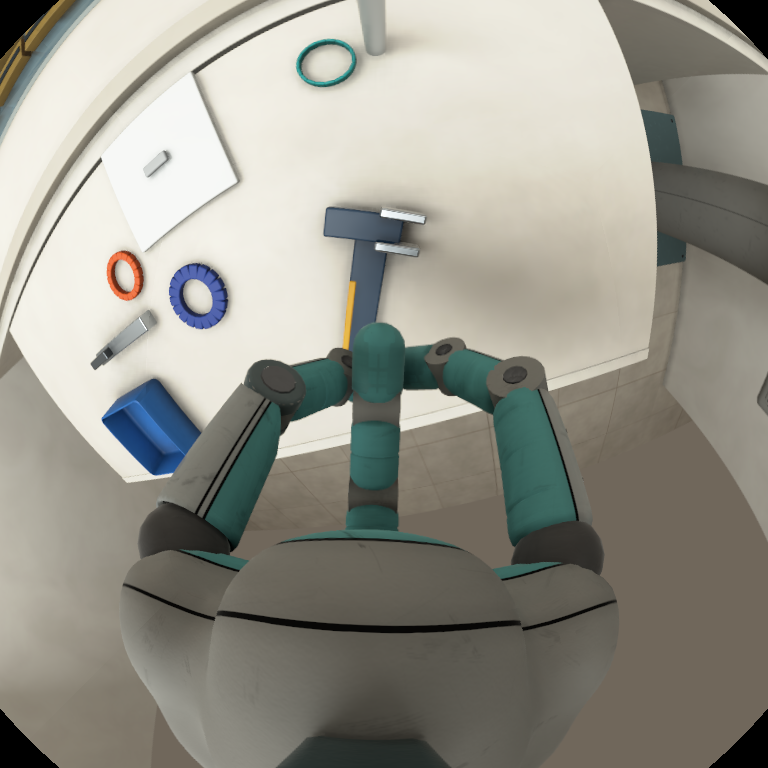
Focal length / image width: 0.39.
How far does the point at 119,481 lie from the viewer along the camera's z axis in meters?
1.112

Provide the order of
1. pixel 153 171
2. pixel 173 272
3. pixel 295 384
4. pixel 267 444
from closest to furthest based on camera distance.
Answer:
pixel 267 444 → pixel 295 384 → pixel 153 171 → pixel 173 272

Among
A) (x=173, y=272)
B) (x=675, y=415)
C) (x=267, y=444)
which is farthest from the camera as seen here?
(x=675, y=415)

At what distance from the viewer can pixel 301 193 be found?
207 mm

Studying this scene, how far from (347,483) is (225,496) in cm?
168.1

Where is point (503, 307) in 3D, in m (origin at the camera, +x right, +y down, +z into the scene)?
(0.113, -0.073, 0.266)

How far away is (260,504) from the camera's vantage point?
6.064ft

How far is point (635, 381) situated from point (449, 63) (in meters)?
1.663

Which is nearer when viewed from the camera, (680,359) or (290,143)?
(290,143)

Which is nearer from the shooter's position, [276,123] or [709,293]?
[276,123]

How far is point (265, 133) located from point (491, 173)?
0.186 meters

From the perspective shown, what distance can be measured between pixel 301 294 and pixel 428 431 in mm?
1196

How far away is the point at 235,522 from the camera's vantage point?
6.1 centimetres

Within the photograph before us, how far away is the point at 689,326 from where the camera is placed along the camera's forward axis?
88.2 cm

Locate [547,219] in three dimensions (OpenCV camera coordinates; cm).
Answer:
(14.4, -14.5, 21.2)

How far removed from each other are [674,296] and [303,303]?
1594mm

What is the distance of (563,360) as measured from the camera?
0.300 m

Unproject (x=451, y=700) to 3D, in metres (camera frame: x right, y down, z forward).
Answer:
(0.006, 0.029, 0.016)

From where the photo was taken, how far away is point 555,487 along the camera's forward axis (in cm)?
6.1

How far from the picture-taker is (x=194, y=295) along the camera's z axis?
0.257 metres

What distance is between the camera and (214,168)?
180 mm

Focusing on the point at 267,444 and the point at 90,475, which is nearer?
the point at 267,444

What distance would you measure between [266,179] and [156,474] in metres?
0.445
